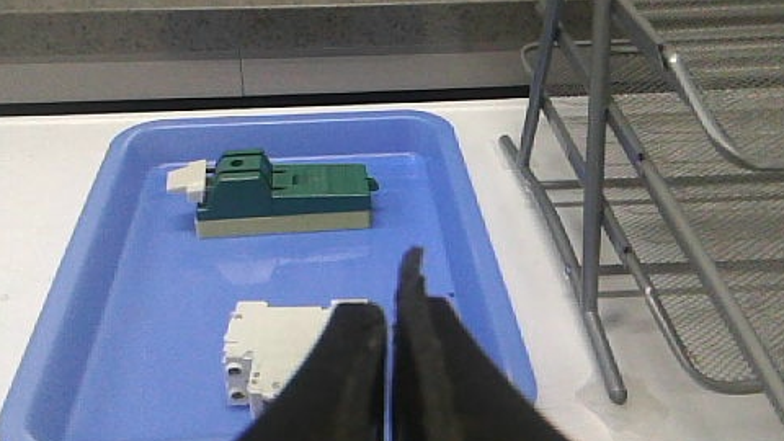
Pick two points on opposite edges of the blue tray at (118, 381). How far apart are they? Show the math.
Physical size ~ 26.5 cm
Edges: (40, 317), (485, 233)
Size in the image = sqrt((485 - 40)**2 + (317 - 233)**2) = 453 px
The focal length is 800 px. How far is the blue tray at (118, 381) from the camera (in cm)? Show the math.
Distance from the camera = focal length * physical size / size in the image = 800 * 26.5 / 453 = 46.8 cm
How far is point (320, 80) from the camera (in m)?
0.71
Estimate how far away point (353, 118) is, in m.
0.64
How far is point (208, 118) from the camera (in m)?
0.64
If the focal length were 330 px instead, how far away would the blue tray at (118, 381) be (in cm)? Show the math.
Distance from the camera = focal length * physical size / size in the image = 330 * 26.5 / 453 = 19.3 cm
